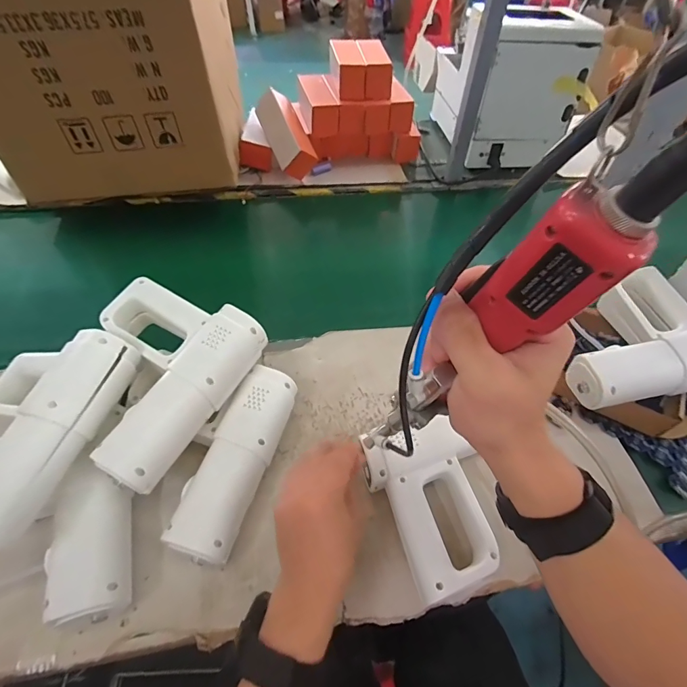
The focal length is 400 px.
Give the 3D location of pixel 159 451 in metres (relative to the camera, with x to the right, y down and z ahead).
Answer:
(-0.180, 0.107, 0.398)

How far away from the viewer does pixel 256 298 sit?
0.911 m

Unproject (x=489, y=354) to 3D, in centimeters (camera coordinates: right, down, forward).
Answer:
(7.4, 0.6, 19.6)

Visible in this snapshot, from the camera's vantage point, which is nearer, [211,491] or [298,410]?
[211,491]

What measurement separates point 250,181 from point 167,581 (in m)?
0.764

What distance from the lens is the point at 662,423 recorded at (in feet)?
1.532

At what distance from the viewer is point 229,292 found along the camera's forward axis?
2.861 feet

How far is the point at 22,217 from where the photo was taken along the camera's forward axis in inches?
33.08

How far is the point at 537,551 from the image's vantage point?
24.7 cm

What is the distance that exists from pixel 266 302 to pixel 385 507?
1.969 ft

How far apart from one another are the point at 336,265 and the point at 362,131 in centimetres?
30.0

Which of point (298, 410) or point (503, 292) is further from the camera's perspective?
point (298, 410)

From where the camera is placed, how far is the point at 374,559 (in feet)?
1.369

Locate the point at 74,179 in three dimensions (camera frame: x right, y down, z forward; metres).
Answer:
(-0.472, -0.290, 0.727)

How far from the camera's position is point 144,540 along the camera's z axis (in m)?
0.430

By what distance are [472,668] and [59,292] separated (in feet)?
2.758

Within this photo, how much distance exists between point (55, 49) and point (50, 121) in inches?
4.15

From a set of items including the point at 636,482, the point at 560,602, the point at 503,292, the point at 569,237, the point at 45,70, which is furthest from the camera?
the point at 45,70

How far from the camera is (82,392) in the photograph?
0.399 metres

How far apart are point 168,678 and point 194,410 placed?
0.853 metres

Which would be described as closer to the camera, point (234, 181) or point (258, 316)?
point (234, 181)

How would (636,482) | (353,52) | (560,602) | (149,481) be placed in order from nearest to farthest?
(560,602)
(149,481)
(636,482)
(353,52)

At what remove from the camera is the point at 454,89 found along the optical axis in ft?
3.206
